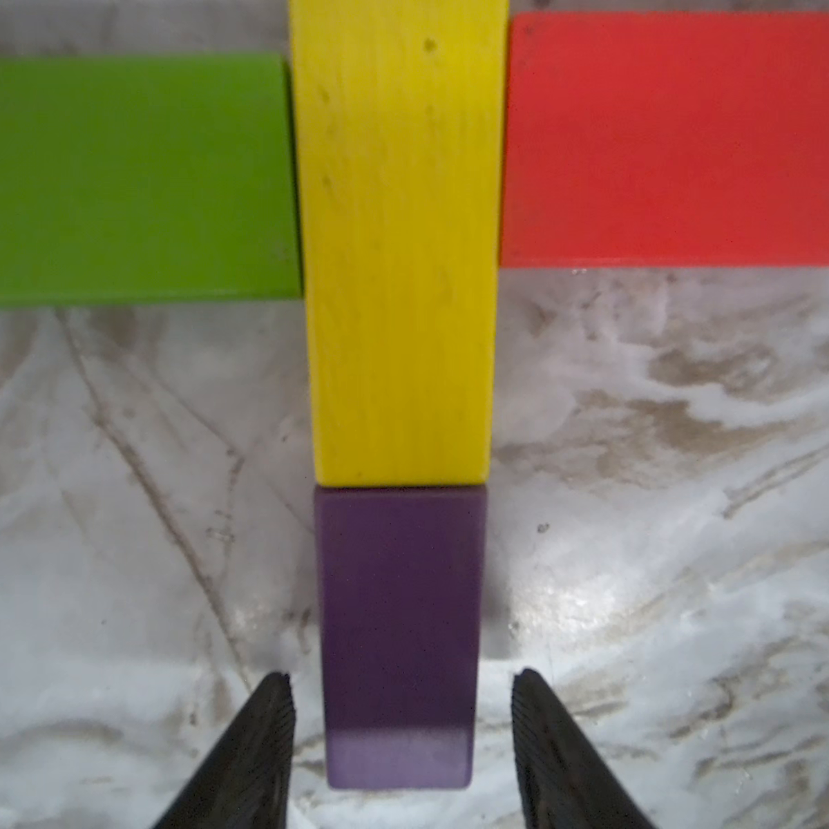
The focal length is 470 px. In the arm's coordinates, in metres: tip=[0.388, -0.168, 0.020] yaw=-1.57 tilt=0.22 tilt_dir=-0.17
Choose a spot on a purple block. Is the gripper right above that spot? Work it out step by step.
Purple block: at (401, 632)
Where the gripper would land: (404, 693)
Gap right in the picture ≈ -0.001 m
Gap up in the picture ≈ 0.018 m
Picture right, in the arm's axes = (cos(yaw), sin(yaw)) = (cos(-1.57), sin(-1.57)) = (0.001, -1.000)
Picture up, in the arm's axes = (-sin(yaw), cos(yaw)) = (1.000, 0.001)
Move = gap right · picture right + gap up · picture up = -0.001 · (0.001, -1.000) + 0.018 · (1.000, 0.001) = (0.018, 0.001) m
Goal = tip + move = (0.388, -0.168) + (0.018, 0.001) = (0.406, -0.167) m
Distance to move = √(0.018² + 0.001²) = 0.018 m
Lined up (within 0.02 m)? 0.018 < 0.02, so yes
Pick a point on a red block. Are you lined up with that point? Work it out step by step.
Red block: at (712, 136)
Where the gripper would land: (404, 693)
Gap right in the picture ≈ 0.043 m
Gap up in the picture ≈ 0.093 m
Picture right, in the arm's axes = (cos(yaw), sin(yaw)) = (cos(-1.57), sin(-1.57)) = (0.001, -1.000)
Picture up, in the arm's axes = (-sin(yaw), cos(yaw)) = (1.000, 0.001)
Move = gap right · picture right + gap up · picture up = 0.043 · (0.001, -1.000) + 0.093 · (1.000, 0.001) = (0.093, -0.043) m
Goal = tip + move = (0.388, -0.168) + (0.093, -0.043) = (0.481, -0.211) m
Distance to move = √(0.093² + (-0.043)²) = 0.102 m
Lined up (within 0.02 m)? 0.102 ≥ 0.02, so no
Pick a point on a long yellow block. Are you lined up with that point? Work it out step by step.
Long yellow block: at (401, 242)
Where the gripper would land: (404, 693)
Gap right in the picture ≈ 0.000 m
Gap up in the picture ≈ 0.080 m
Picture right, in the arm's axes = (cos(yaw), sin(yaw)) = (cos(-1.57), sin(-1.57)) = (0.001, -1.000)
Picture up, in the arm's axes = (-sin(yaw), cos(yaw)) = (1.000, 0.001)
Move = gap right · picture right + gap up · picture up = 0.000 · (0.001, -1.000) + 0.080 · (1.000, 0.001) = (0.080, 0.000) m
Goal = tip + move = (0.388, -0.168) + (0.080, 0.000) = (0.468, -0.168) m
Distance to move = √(0.080² + 0.000²) = 0.080 m
Lined up (within 0.02 m)? 0.080 ≥ 0.02, so no
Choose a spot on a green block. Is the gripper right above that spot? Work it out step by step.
Green block: at (74, 178)
Where the gripper would land: (404, 693)
Gap right in the picture ≈ -0.045 m
Gap up in the picture ≈ 0.088 m
Picture right, in the arm's axes = (cos(yaw), sin(yaw)) = (cos(-1.57), sin(-1.57)) = (0.001, -1.000)
Picture up, in the arm's axes = (-sin(yaw), cos(yaw)) = (1.000, 0.001)
Move = gap right · picture right + gap up · picture up = -0.045 · (0.001, -1.000) + 0.088 · (1.000, 0.001) = (0.088, 0.045) m
Goal = tip + move = (0.388, -0.168) + (0.088, 0.045) = (0.476, -0.123) m
Distance to move = √(0.088² + 0.045²) = 0.099 m
Lined up (within 0.02 m)? 0.099 ≥ 0.02, so no
